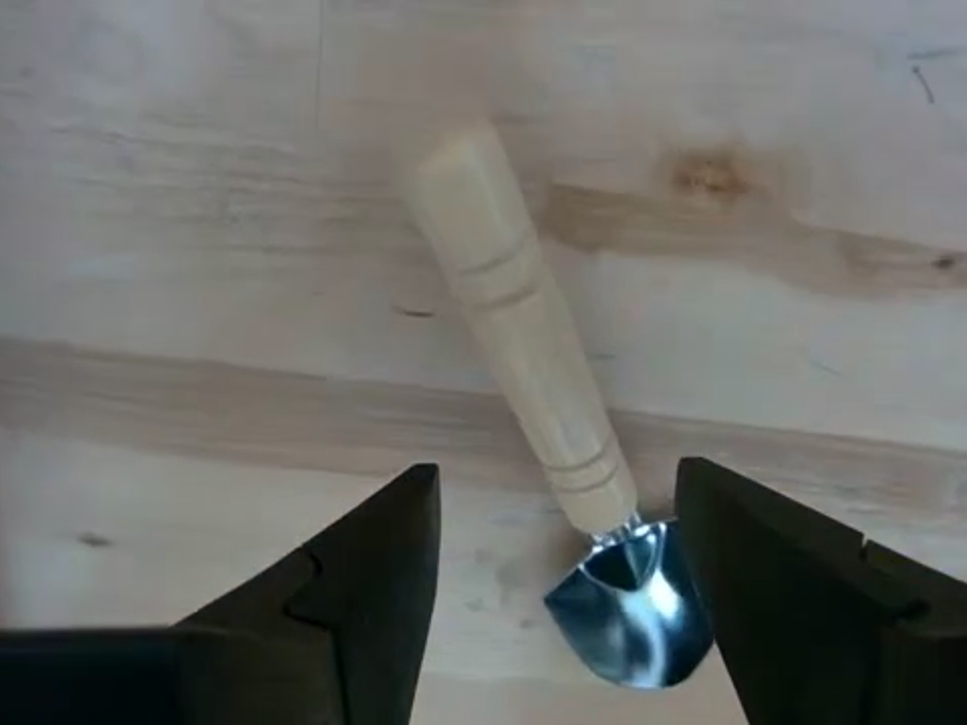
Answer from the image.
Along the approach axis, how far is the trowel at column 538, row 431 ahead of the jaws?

About 3cm

